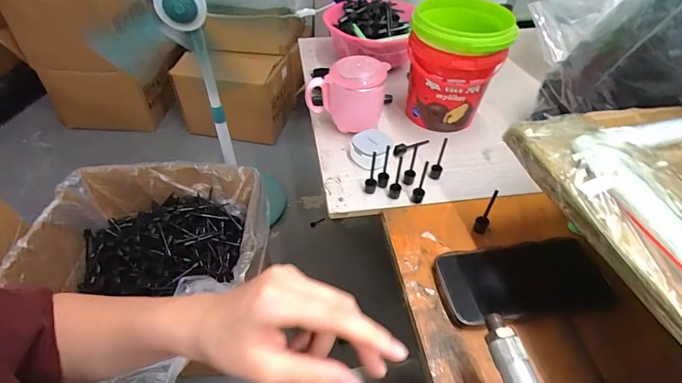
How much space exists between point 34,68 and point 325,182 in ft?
5.94

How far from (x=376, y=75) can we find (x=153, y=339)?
39.4 centimetres

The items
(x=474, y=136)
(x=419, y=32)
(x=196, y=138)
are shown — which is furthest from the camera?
(x=196, y=138)

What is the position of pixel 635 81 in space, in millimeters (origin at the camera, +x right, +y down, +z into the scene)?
(314, -117, 390)

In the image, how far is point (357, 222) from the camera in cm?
128.1

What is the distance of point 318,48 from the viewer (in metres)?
0.74

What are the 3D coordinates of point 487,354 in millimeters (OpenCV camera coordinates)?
(131, 146, 327)

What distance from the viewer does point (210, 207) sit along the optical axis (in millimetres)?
909

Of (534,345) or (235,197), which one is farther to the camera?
(235,197)

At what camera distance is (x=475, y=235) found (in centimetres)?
42.4

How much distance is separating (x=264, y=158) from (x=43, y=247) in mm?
1026

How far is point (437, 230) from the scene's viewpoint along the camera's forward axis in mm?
423

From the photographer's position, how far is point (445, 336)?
0.34 metres

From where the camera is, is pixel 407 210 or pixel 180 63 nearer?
pixel 407 210

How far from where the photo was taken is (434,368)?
0.32 meters

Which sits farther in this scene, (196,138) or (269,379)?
(196,138)

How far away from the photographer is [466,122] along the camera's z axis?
21.89 inches

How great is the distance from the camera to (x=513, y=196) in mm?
465

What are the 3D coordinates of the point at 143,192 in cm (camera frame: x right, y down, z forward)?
(-50.1, 0.2, 92.7)

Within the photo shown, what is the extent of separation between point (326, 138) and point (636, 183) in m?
0.38

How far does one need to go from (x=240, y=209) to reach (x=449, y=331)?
67.0 cm

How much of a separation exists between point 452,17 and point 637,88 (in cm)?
25.1

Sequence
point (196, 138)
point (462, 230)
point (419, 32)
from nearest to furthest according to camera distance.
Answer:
point (462, 230) → point (419, 32) → point (196, 138)
